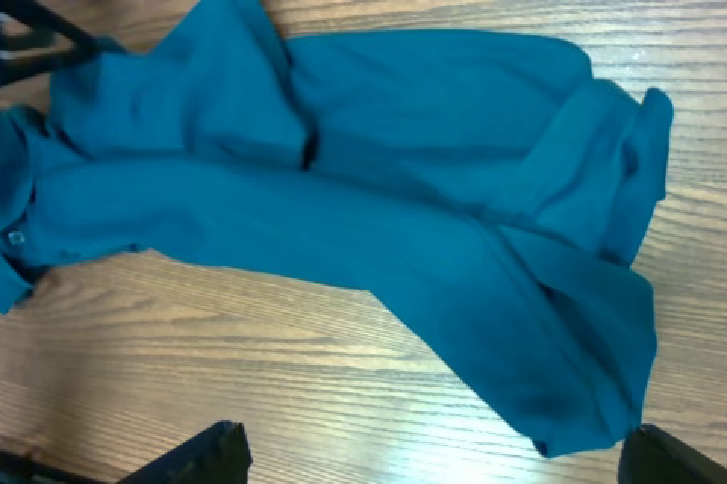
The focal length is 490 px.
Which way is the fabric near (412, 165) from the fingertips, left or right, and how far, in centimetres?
left 1.7 cm
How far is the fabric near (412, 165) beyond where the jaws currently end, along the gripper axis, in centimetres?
around 29.3 cm
